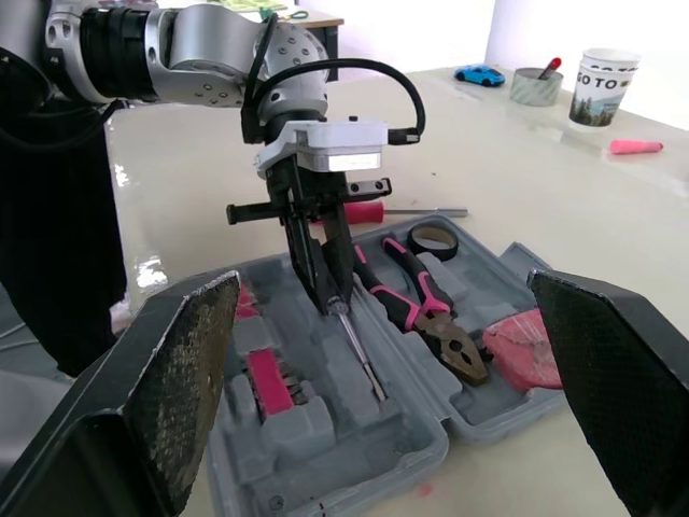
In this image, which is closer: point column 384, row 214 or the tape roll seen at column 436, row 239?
the tape roll seen at column 436, row 239

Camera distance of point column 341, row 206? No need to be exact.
around 29 centimetres

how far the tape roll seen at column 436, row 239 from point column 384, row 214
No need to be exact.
around 7 centimetres

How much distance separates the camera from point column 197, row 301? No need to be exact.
around 8 centimetres

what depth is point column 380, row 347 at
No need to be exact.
around 27 centimetres

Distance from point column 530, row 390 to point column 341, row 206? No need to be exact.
around 17 centimetres

